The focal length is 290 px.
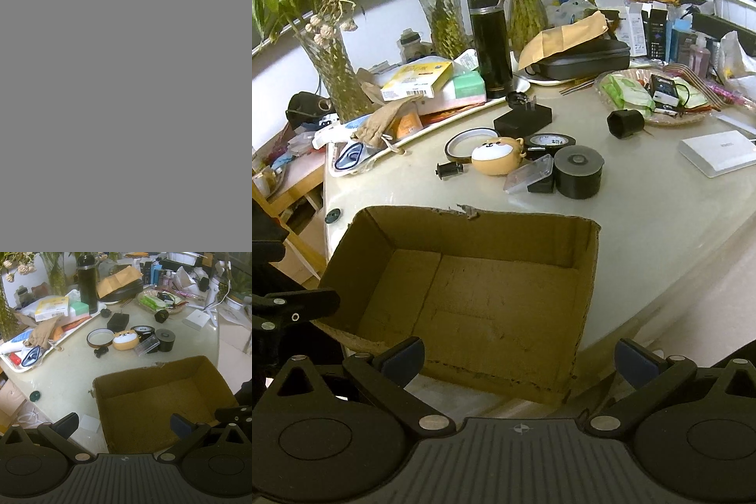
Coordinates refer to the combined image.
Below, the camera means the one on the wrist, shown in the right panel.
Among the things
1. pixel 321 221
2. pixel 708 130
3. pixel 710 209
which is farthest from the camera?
pixel 321 221

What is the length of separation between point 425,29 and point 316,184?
649 millimetres

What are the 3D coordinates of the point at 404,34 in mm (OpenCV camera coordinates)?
(-339, -725, 728)

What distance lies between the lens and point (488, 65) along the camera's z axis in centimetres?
48.5

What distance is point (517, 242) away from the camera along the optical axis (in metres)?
0.27

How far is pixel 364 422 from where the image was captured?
51mm

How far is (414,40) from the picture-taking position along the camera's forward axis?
75.1 cm

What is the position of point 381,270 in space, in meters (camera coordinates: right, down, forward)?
(-0.139, 0.019, 0.312)

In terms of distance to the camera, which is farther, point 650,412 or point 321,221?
point 321,221

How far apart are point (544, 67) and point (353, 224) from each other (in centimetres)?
49.1

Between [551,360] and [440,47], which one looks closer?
[551,360]

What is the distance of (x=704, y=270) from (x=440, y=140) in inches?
17.65

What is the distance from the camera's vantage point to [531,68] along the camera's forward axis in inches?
22.69

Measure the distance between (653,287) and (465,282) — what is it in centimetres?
19.0

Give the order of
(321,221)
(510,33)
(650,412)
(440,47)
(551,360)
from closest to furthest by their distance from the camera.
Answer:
1. (650,412)
2. (551,360)
3. (440,47)
4. (510,33)
5. (321,221)

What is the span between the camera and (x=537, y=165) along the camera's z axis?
34.2cm

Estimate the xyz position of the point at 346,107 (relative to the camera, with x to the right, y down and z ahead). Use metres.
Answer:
(-0.352, -0.323, 0.521)

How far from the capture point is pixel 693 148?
34.5 cm

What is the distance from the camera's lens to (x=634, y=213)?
32.0 centimetres

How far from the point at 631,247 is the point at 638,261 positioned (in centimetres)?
1.9

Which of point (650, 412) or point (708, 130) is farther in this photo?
point (708, 130)

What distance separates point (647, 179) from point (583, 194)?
102 millimetres

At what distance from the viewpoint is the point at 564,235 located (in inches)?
9.67
